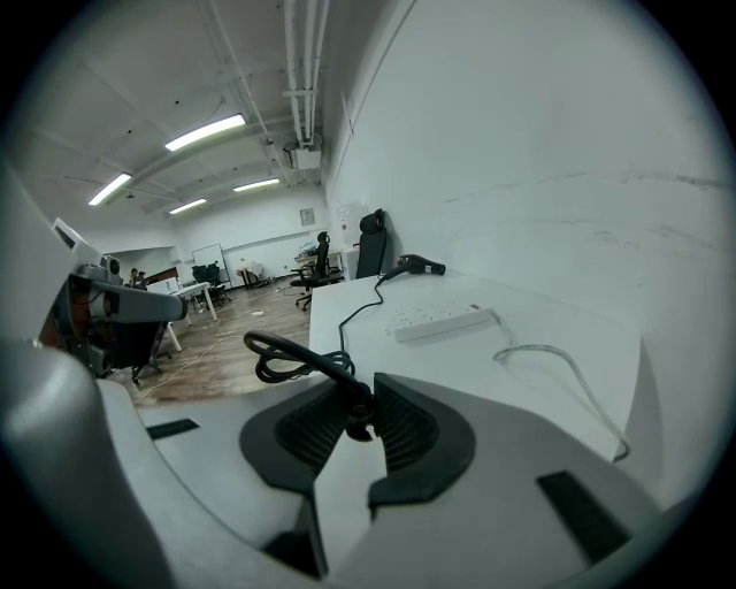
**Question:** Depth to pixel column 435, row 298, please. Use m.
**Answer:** 0.483 metres

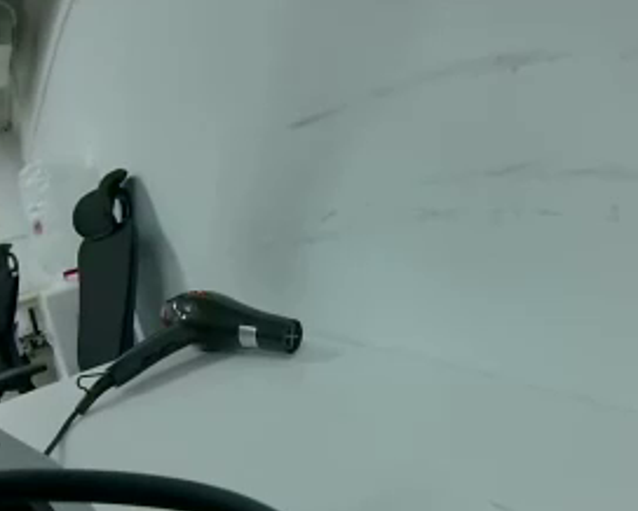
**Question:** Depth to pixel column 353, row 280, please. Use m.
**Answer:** 0.470 metres

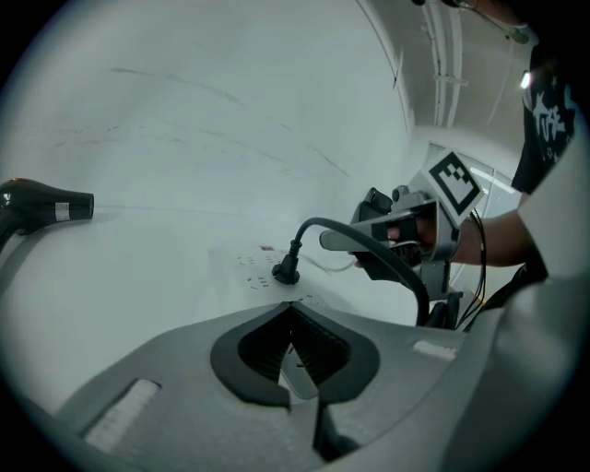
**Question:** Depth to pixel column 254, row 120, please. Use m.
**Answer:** 0.313 metres

